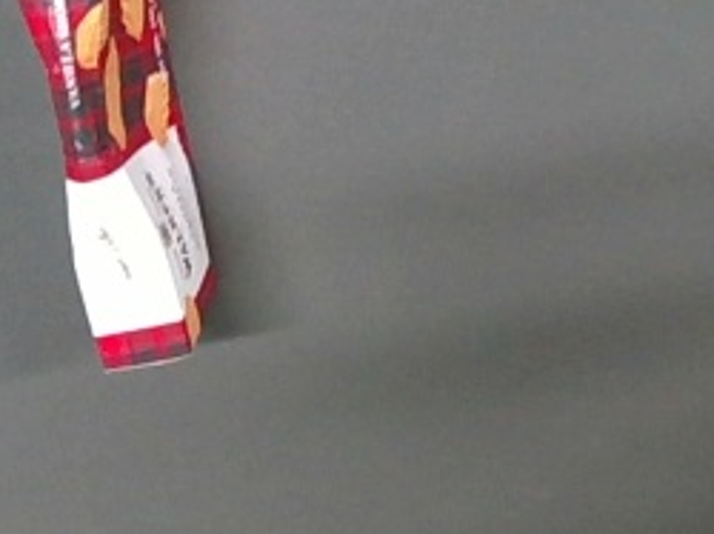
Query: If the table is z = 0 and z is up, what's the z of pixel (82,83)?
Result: 10.3 centimetres
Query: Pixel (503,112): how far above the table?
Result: 0.0 centimetres
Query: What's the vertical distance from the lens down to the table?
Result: 56.5 centimetres
